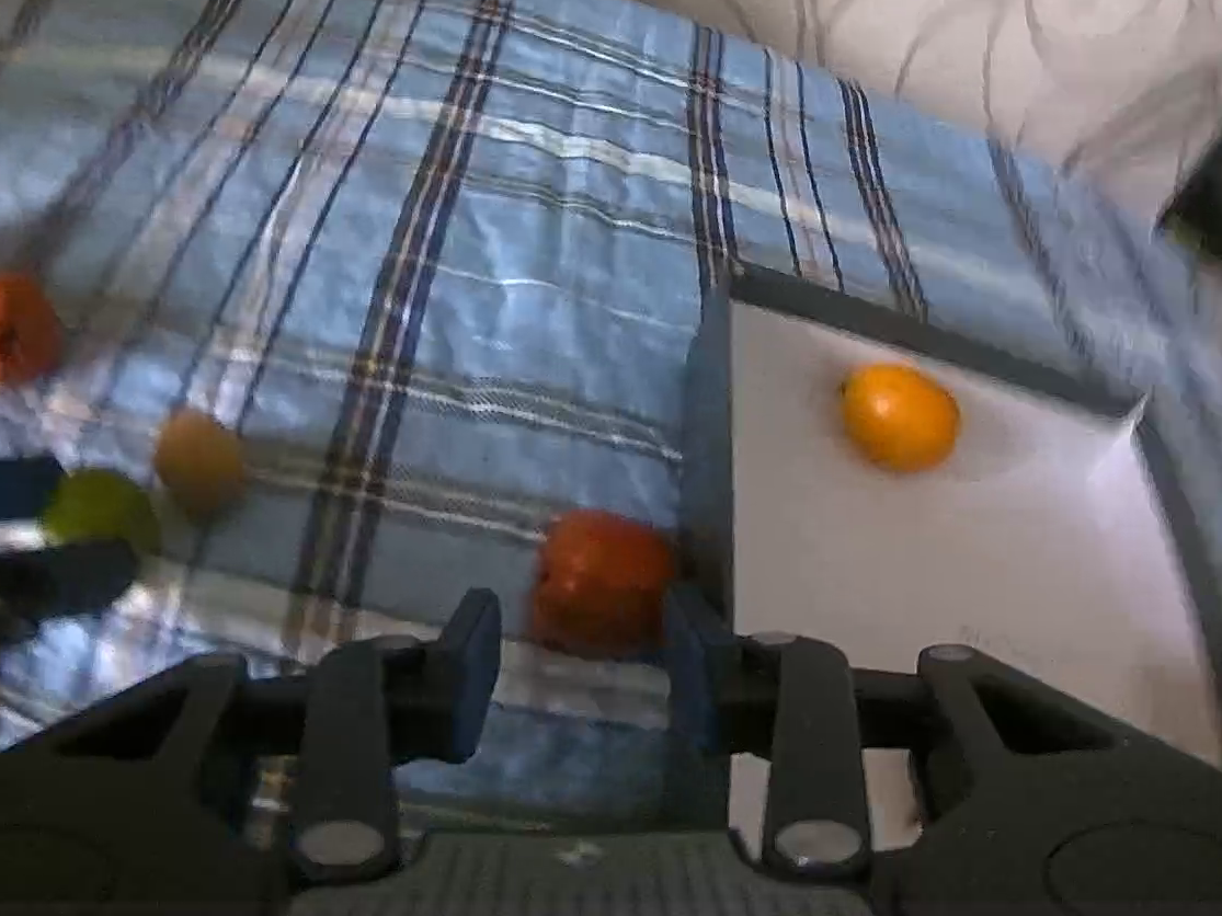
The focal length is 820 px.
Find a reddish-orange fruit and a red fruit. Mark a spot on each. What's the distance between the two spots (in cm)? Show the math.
Reddish-orange fruit: pixel (608, 569), depth ≈ 17.4 cm
Red fruit: pixel (11, 336), depth ≈ 17.9 cm
Gap across the image ≈ 16.7 cm
Depth gap = 17.9 − 17.4 = 0.5 cm
Straight-line distance = √(gap across the image² + depth gap²) = √(16.7² + 0.5²) = 16.7 cm
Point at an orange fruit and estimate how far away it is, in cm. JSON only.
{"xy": [900, 415], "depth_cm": 22.8}
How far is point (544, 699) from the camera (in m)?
0.178
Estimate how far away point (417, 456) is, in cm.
21.1
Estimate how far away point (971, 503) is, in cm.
24.2
